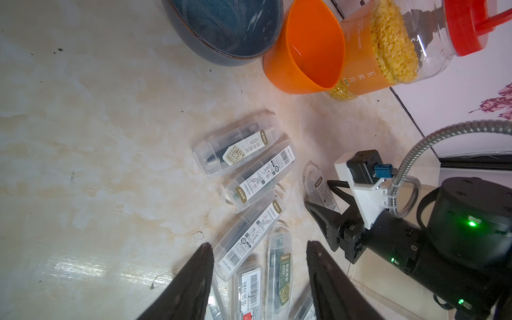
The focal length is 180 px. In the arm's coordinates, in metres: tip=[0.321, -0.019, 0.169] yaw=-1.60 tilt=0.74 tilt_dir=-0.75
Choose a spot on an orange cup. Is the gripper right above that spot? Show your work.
Orange cup: at (320, 46)
Where the gripper would land: (195, 202)
Error right in the image ≈ 0.181 m
Error up in the image ≈ 0.223 m
Image right, in the arm's axes = (cos(yaw), sin(yaw)) = (cos(-1.60), sin(-1.60)) = (-0.029, -1.000)
Image up, in the arm's axes = (-sin(yaw), cos(yaw)) = (1.000, -0.029)
Move = error right × image right + error up × image up = 0.181 × (-0.029, -1.000) + 0.223 × (1.000, -0.029) = (0.218, -0.187) m
Goal = tip + move = (0.321, -0.019) + (0.218, -0.187) = (0.539, -0.206) m
Length of the move = √(0.218² + (-0.187)²) = 0.287 m
Lined up (within 0.02 m)? 0.287 ≥ 0.02, so no
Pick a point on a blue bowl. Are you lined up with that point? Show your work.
Blue bowl: at (230, 31)
Where the gripper would land: (195, 202)
Error right in the image ≈ 0.039 m
Error up in the image ≈ 0.215 m
Image right, in the arm's axes = (cos(yaw), sin(yaw)) = (cos(-1.60), sin(-1.60)) = (-0.029, -1.000)
Image up, in the arm's axes = (-sin(yaw), cos(yaw)) = (1.000, -0.029)
Move = error right × image right + error up × image up = 0.039 × (-0.029, -1.000) + 0.215 × (1.000, -0.029) = (0.214, -0.045) m
Goal = tip + move = (0.321, -0.019) + (0.214, -0.045) = (0.535, -0.064) m
Length of the move = √(0.214² + (-0.045)²) = 0.219 m
Lined up (within 0.02 m)? 0.219 ≥ 0.02, so no
